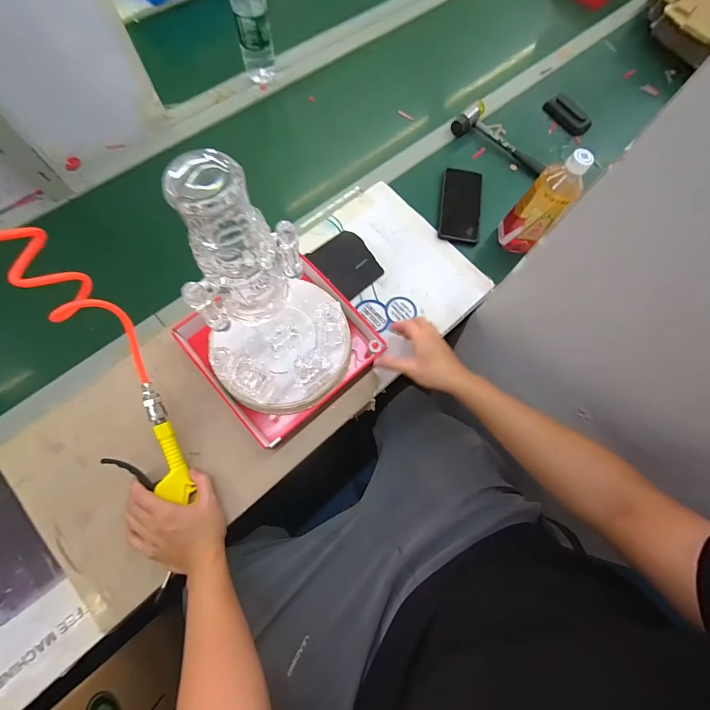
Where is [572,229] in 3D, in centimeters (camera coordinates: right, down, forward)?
(34.3, -19.8, 53.3)

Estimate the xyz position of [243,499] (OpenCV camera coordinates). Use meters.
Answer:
(-0.163, 0.212, 0.495)

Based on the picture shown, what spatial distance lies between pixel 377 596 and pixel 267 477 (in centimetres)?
21.7

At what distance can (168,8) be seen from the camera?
81.2cm

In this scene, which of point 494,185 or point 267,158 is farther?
point 267,158

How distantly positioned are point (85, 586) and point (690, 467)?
2.696 feet

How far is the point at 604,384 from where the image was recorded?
1.799ft

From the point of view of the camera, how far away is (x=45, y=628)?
430mm

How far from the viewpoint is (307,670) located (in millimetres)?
401

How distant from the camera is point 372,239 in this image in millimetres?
637

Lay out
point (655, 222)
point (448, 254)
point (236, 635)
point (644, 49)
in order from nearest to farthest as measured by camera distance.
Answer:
point (236, 635) → point (655, 222) → point (448, 254) → point (644, 49)

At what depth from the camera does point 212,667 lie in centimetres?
32.1

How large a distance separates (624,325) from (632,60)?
80.4 centimetres

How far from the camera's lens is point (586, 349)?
566 mm

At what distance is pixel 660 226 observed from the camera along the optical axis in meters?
0.405

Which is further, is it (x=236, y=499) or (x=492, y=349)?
(x=492, y=349)

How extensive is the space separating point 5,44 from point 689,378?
1.040m

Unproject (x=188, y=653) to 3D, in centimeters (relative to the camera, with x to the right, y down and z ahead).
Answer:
(-16.8, 30.0, 34.0)

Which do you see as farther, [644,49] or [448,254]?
[644,49]

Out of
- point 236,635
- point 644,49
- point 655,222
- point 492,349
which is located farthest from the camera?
point 644,49

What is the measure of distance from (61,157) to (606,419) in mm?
1071

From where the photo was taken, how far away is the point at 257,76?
743 mm
